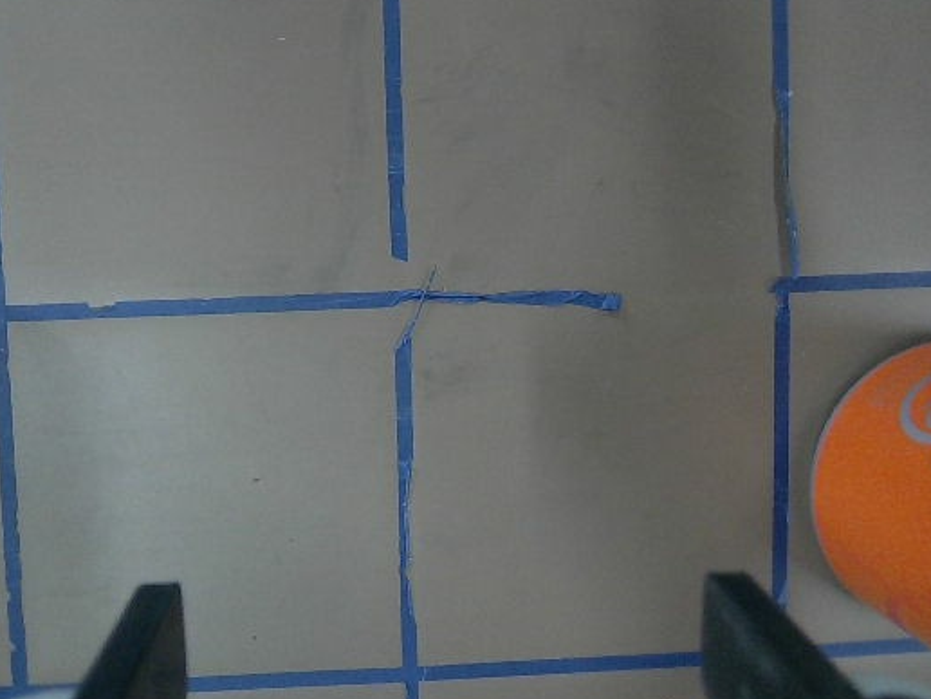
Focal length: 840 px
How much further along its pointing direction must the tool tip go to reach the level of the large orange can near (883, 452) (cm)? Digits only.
30.0
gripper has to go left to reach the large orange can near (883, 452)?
no
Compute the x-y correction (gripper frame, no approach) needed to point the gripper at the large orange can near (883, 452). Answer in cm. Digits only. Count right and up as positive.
(26.6, -6.1)
